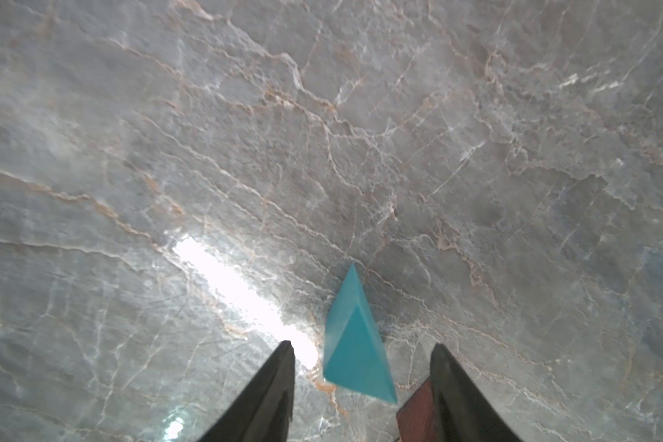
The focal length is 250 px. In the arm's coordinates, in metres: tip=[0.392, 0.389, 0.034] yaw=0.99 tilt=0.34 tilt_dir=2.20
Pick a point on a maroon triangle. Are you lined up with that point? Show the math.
Maroon triangle: at (415, 419)
Going straight down, the gripper lands at: (355, 327)
Gap right in the image ≈ 0.028 m
Gap up in the image ≈ -0.043 m
Image right, in the arm's axes = (cos(yaw), sin(yaw)) = (cos(0.99), sin(0.99)) = (0.549, 0.836)
Image up, in the arm's axes = (-sin(yaw), cos(yaw)) = (-0.836, 0.549)
Move = gap right × image right + gap up × image up = 0.028 × (0.549, 0.836) + (-0.043) × (-0.836, 0.549) = (0.051, 0.000) m
New position = tip + move = (0.392, 0.389) + (0.051, 0.000) = (0.443, 0.389) m
Distance to move = √(0.051² + 0.000²) = 0.051 m
Lined up (within 0.02 m)? 0.051 ≥ 0.02, so no
